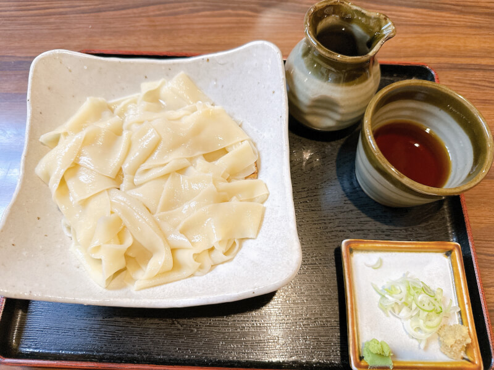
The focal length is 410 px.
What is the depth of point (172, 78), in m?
0.325
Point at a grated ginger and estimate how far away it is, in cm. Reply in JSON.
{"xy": [454, 340], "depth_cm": 23.9}
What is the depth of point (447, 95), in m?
0.269
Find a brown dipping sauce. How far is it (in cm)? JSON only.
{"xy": [415, 152], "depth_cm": 29.2}
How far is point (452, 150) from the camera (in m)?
0.281
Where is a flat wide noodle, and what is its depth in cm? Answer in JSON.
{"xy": [154, 184], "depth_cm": 27.7}
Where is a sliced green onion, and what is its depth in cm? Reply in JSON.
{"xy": [414, 306], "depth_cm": 24.8}
